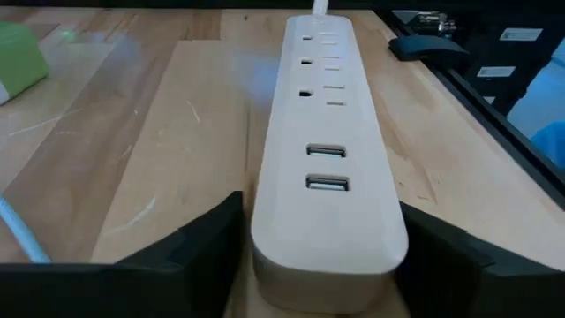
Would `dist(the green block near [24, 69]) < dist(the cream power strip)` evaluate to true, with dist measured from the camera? no
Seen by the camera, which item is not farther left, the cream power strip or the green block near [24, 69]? the cream power strip
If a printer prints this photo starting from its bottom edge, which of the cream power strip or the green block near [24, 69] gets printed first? the cream power strip
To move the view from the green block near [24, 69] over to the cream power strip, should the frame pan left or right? right
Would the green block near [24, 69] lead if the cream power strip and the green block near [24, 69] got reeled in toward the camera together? no
